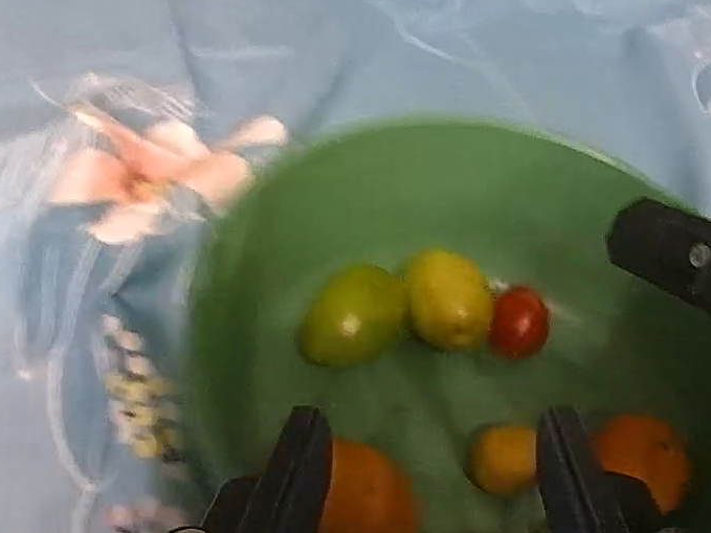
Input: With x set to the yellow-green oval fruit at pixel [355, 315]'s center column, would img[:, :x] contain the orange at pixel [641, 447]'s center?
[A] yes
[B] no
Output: B
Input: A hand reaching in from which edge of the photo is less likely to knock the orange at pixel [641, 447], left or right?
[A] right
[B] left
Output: B
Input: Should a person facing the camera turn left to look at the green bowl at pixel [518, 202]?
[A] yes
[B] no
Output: A
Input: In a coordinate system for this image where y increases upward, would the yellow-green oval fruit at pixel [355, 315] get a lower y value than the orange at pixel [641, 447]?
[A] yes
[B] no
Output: B
